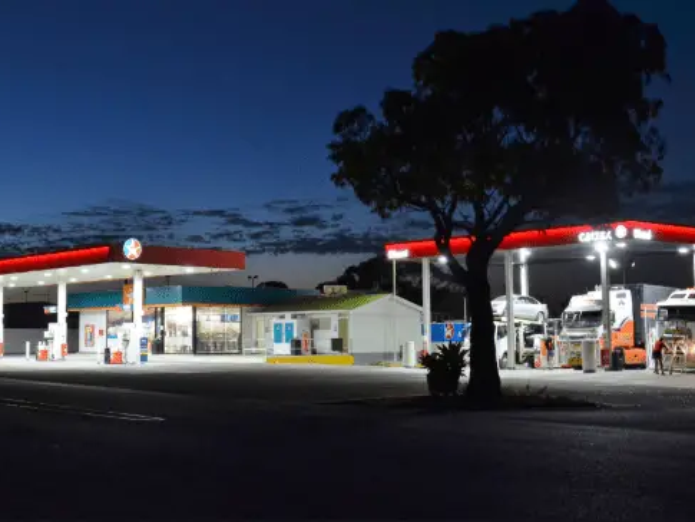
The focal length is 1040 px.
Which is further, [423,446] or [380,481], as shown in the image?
[423,446]

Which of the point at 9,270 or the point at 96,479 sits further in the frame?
the point at 9,270

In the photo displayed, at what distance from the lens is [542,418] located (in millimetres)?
19699

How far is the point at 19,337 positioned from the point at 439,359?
53.8 metres

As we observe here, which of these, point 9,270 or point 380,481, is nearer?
point 380,481

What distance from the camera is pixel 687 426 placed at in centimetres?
1777

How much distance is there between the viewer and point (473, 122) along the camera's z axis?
23208 millimetres

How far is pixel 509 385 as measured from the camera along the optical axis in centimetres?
2957

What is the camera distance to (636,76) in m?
22.7

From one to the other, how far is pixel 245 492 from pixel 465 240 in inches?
1242

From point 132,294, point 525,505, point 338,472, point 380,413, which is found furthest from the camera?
point 132,294

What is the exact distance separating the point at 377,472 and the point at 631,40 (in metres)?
13.9

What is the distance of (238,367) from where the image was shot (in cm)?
4311

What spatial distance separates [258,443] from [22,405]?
9.32m

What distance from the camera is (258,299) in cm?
7192

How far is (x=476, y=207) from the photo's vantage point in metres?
24.2

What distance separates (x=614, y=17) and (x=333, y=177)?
7.19 metres

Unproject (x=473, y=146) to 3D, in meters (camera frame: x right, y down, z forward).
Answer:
(2.77, -2.50, 22.97)

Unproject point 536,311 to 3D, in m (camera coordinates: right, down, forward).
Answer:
(8.54, 2.30, 47.37)

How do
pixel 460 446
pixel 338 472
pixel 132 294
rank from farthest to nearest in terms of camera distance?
pixel 132 294, pixel 460 446, pixel 338 472

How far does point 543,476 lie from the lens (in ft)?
37.5

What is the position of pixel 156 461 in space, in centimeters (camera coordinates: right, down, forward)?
(-231, 243, 1260)

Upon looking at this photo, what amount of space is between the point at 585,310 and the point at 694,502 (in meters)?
32.8
